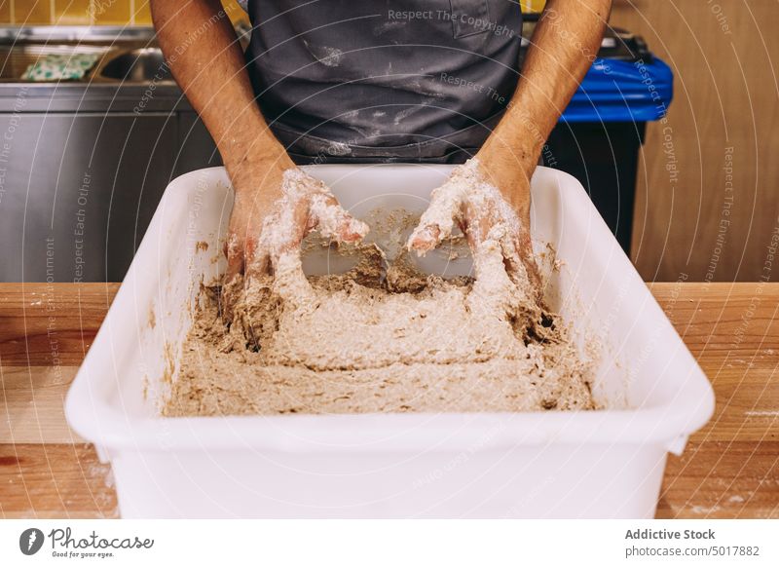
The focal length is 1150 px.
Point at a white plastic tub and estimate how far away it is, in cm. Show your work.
Pixel: (388, 442)
Opposite edges: (71, 389), (709, 394)
Span in the image = √((709 - 71)² + (394 - 389)²) = 638 px
Physical span ≈ 49.1 cm
Distance = focal length × physical span / span in the image = 1150 × 49.1 / 638 = 88.5 cm
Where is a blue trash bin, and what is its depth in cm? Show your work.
Pixel: (611, 126)
Opposite edges: (609, 227), (628, 32)
Span in the image = √((628 - 609)² + (227 - 32)²) = 196 px
Physical span ≈ 35.3 cm
Distance = focal length × physical span / span in the image = 1150 × 35.3 / 196 = 207.1 cm
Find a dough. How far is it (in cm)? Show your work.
Pixel: (377, 346)
Opposite edges: (184, 346), (573, 346)
Span in the image = 573 - 184 = 389 px
Physical span ≈ 36.6 cm
Distance = focal length × physical span / span in the image = 1150 × 36.6 / 389 = 108.2 cm
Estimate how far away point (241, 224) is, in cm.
118.5
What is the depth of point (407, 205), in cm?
129.6
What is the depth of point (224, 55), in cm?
133.0
